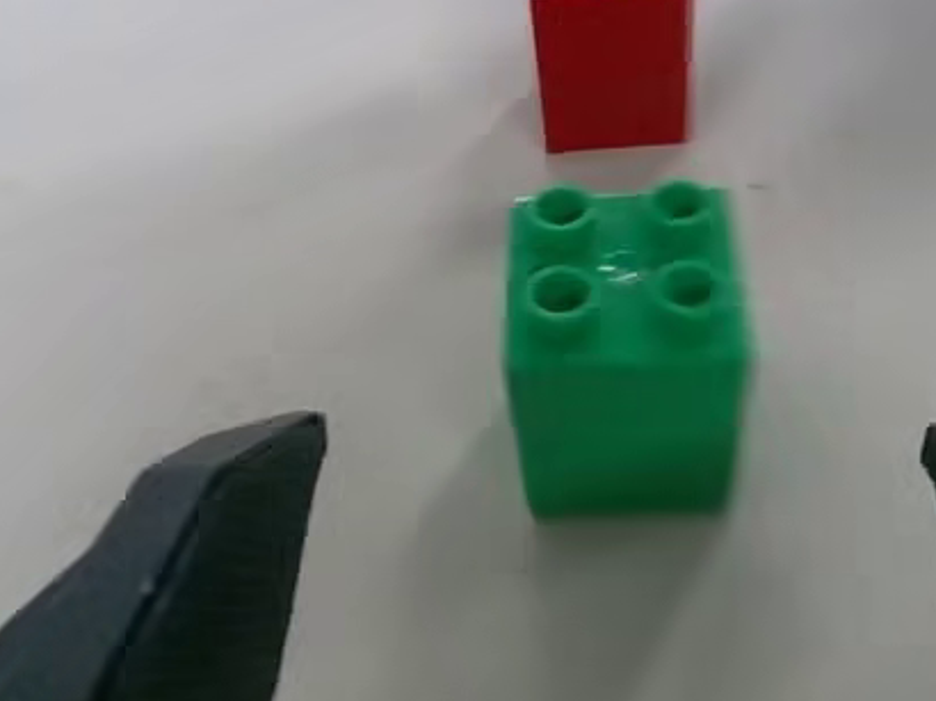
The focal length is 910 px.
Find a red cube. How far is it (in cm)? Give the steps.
Location: (610, 28)
Opposite edges: (533, 25), (692, 14)
Span in pixels = √((692 − 533)² + (25 − 14)²) = 159 px
True span ≈ 3.3 cm
Distance from the camera = focal length × true span ÷ span in pixels = 910 × 3.3 ÷ 159 = 18.9 cm
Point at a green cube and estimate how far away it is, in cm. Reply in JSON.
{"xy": [626, 357], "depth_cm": 11.9}
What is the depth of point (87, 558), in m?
0.066
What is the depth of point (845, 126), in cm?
19.7
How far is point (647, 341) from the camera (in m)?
0.120
